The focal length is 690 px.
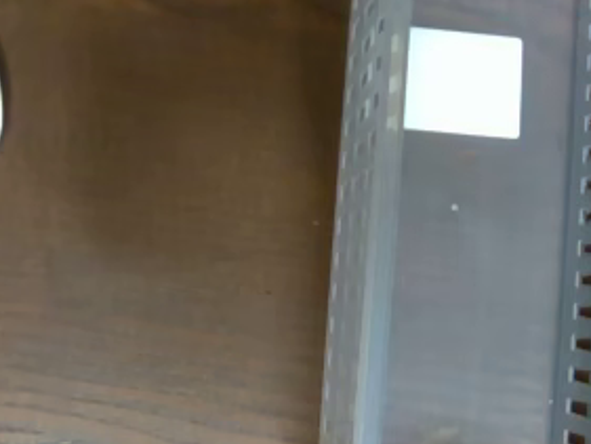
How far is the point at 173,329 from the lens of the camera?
281mm

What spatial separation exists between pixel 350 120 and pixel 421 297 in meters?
0.08

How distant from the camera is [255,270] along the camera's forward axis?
0.954 ft

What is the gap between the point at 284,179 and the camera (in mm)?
297

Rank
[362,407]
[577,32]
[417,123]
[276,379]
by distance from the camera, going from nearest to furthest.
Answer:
[362,407] < [276,379] < [417,123] < [577,32]

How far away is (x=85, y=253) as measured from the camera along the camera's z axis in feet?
0.90

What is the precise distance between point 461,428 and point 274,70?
176mm

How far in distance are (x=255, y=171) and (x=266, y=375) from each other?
0.09 metres

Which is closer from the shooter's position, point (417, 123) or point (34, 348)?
point (34, 348)

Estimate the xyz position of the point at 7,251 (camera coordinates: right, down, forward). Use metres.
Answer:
(-0.118, 0.012, 0.268)

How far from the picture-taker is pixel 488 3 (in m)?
0.32

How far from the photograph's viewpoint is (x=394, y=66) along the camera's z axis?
0.21m

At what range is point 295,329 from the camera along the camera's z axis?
29.3 cm

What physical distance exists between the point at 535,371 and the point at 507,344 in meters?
0.02

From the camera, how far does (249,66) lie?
0.30 m

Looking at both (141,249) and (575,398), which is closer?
(141,249)

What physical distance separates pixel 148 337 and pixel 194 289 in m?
0.03

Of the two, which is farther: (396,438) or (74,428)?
(396,438)

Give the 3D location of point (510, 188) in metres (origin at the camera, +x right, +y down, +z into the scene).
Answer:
(0.094, -0.014, 0.319)

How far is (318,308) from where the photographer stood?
0.969 ft

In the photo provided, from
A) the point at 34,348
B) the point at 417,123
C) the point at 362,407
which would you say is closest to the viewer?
the point at 362,407

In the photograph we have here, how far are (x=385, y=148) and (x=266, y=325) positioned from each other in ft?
0.37

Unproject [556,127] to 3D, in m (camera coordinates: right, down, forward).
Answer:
(0.115, -0.042, 0.326)
